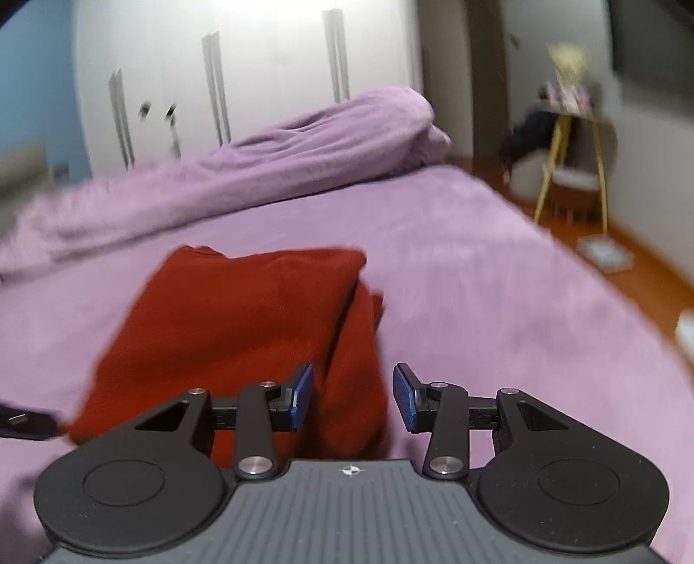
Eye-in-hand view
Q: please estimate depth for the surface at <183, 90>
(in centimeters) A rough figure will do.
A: In camera coordinates, the surface at <183, 90> has a depth of 164 centimeters.
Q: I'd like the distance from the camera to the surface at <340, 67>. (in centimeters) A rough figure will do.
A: The camera is separated from the surface at <340, 67> by 167 centimeters.
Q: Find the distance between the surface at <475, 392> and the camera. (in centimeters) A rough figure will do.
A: The surface at <475, 392> lies at roughly 20 centimeters from the camera.
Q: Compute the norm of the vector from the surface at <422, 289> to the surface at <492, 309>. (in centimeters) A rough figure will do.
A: Measured point to point, the surface at <422, 289> and the surface at <492, 309> are 7 centimeters apart.
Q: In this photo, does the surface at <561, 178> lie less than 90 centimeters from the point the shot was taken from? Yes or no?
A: No
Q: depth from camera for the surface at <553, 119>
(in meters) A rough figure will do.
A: From the lens, the surface at <553, 119> is about 1.54 meters away.
